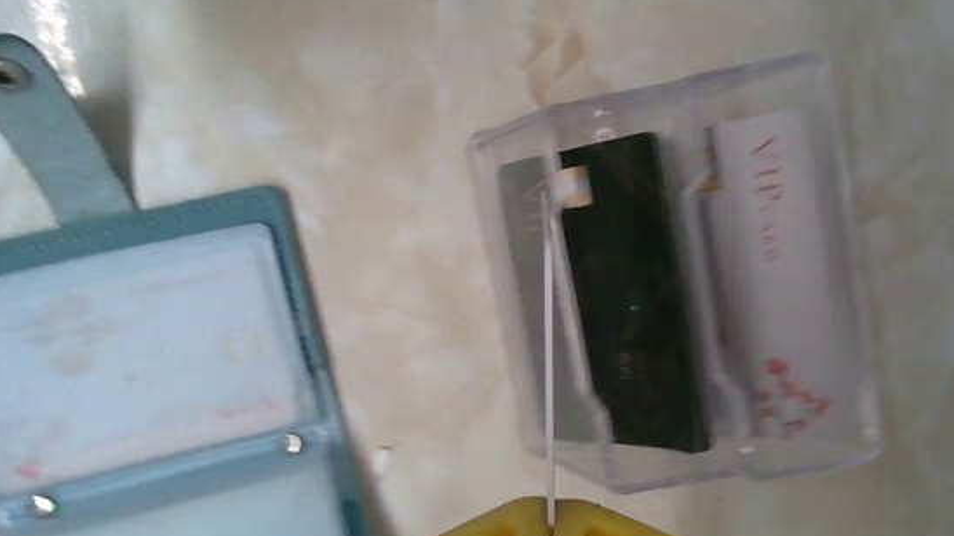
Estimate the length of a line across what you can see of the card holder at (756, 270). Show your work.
Real size ≈ 12.2 cm
Edges: (503, 320), (857, 254)
Size in the image = √((857 - 503)² + (320 - 254)²) = 360 px
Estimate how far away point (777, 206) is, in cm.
17.1
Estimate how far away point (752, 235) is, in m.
0.176
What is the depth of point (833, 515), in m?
0.242
